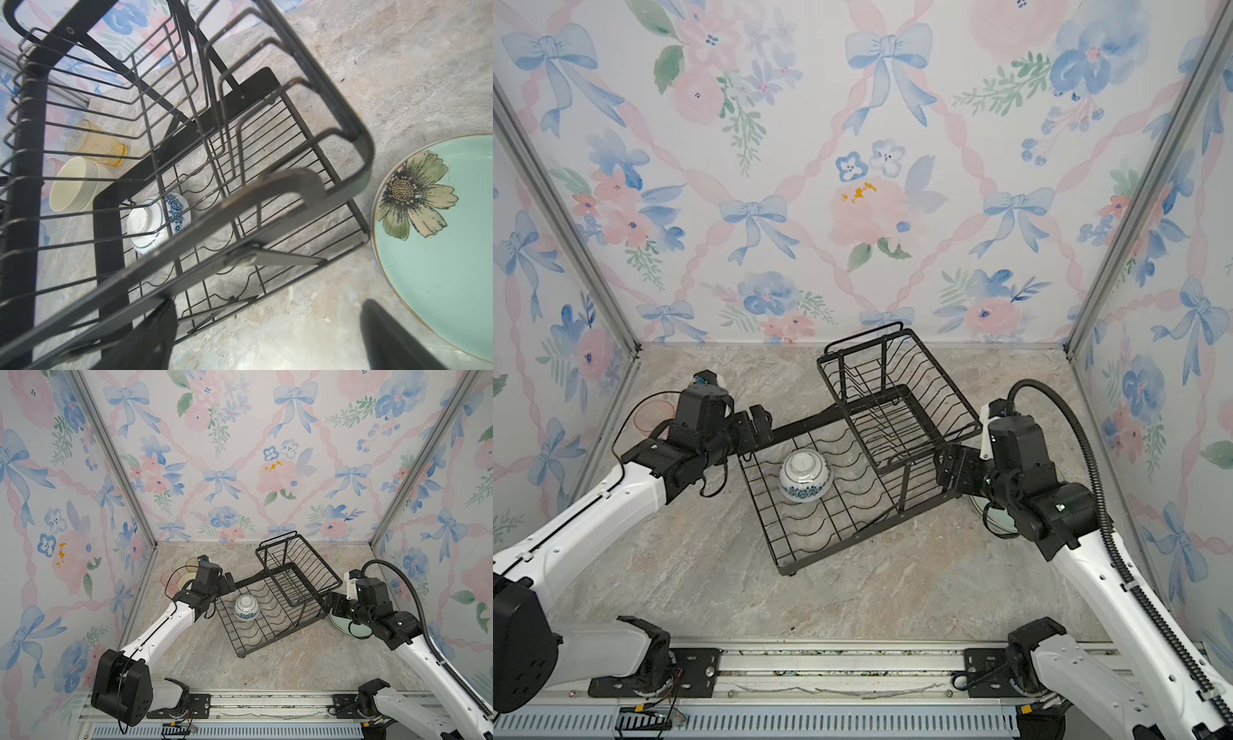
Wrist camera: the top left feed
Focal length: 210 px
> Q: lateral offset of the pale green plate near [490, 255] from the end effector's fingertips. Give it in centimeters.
22.5 cm right
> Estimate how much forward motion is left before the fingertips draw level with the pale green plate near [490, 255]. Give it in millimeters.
Approx. 98 mm
